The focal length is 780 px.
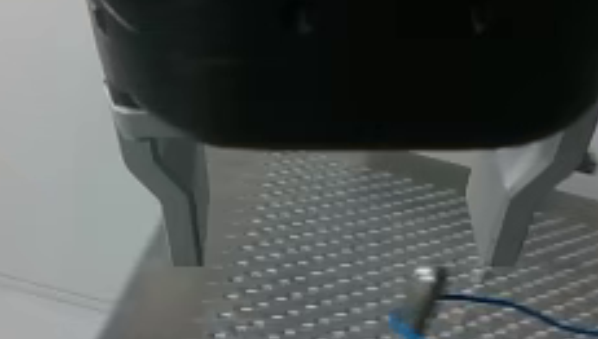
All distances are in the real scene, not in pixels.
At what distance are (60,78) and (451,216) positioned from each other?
80.7cm

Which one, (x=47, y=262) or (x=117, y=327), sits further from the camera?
(x=47, y=262)

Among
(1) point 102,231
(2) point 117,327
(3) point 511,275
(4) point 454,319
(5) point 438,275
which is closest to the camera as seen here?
(5) point 438,275

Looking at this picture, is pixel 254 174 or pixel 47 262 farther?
pixel 47 262

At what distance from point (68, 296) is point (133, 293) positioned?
1054 mm

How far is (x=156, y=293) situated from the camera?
0.472 m

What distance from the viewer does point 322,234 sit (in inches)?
22.98

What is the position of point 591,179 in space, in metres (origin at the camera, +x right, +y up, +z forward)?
(0.461, -0.017, 1.253)

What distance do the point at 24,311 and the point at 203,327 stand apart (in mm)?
1068

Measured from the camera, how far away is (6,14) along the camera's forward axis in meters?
1.225

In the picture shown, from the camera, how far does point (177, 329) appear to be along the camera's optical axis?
0.447 metres

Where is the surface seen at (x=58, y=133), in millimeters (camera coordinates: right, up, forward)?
(-401, 60, 1308)

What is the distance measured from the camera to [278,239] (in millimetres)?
564

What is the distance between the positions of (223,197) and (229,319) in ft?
0.484

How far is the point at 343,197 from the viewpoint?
2.121 feet

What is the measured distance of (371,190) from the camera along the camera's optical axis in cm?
67.2

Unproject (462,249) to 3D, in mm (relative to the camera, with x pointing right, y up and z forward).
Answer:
(128, -63, 618)

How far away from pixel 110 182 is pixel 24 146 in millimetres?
153

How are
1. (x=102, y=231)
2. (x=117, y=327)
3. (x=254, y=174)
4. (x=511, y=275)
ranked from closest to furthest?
(x=117, y=327) < (x=511, y=275) < (x=254, y=174) < (x=102, y=231)

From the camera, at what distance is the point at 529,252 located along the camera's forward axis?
0.639m

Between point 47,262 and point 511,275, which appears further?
point 47,262

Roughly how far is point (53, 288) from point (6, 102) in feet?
1.210

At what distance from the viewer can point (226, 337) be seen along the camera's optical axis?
452 mm
